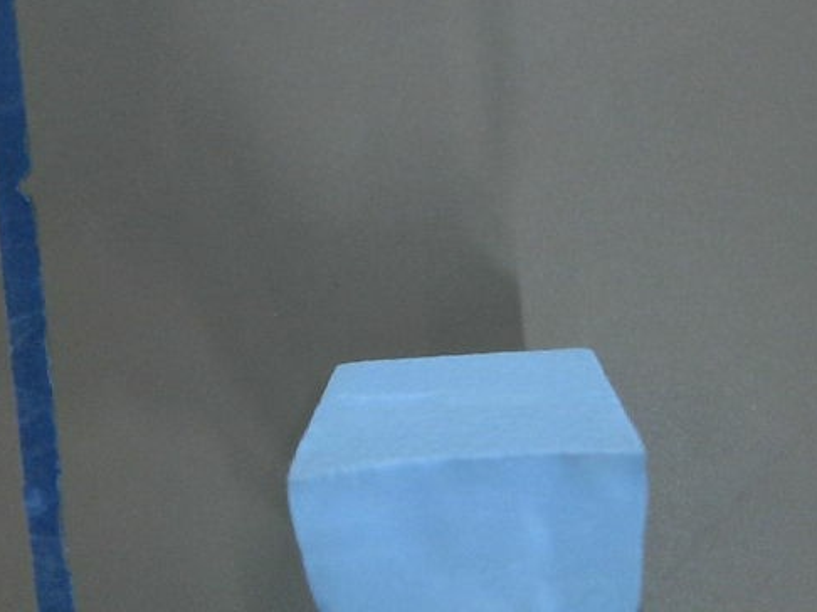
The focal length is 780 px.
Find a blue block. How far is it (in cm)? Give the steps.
Pixel: (473, 481)
Endpoints: (289, 480), (646, 480)
Apparent size = 646 − 289 = 357 px
Real size ≈ 5.9 cm
Distance from the camera = focal length × real size ÷ apparent size = 780 × 5.9 ÷ 357 = 12.9 cm
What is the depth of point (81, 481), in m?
0.206
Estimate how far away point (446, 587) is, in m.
0.132
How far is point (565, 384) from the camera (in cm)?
15.7
